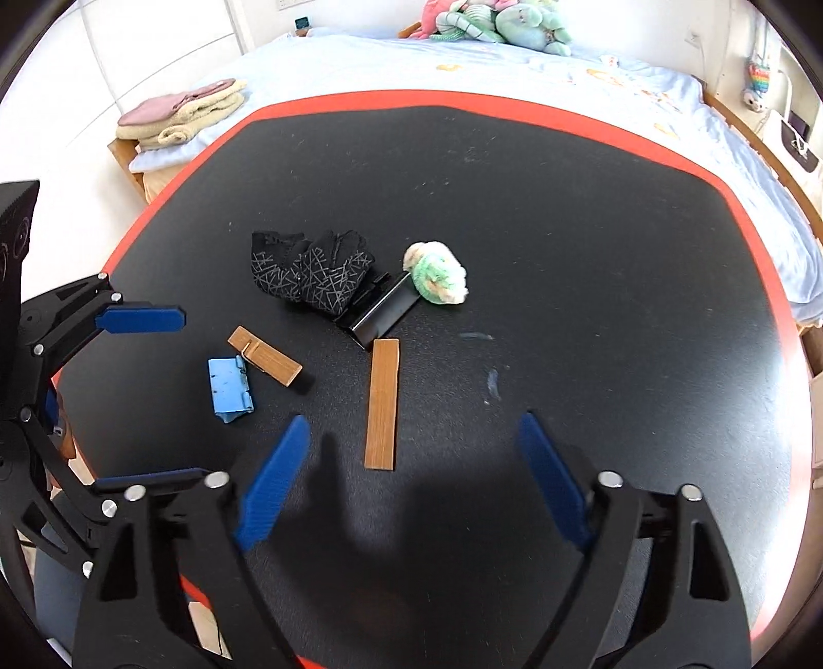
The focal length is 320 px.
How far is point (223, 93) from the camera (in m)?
0.502
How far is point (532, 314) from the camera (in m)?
0.153
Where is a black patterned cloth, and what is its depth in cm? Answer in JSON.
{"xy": [308, 270], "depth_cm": 14.6}
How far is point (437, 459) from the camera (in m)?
0.125
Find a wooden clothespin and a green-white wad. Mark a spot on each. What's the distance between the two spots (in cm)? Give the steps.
Wooden clothespin: at (265, 355), depth: about 14.3 cm
Green-white wad: at (436, 274), depth: about 15.1 cm
Offset across the image: about 9.2 cm
Depth offset = 15.1 - 14.3 = 0.8 cm
Straight-line distance = sqrt(offset across the image^2 + depth offset^2) = sqrt(9.2^2 + 0.8^2) = 9.2 cm
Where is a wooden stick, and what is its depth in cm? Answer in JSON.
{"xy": [382, 403], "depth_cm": 13.4}
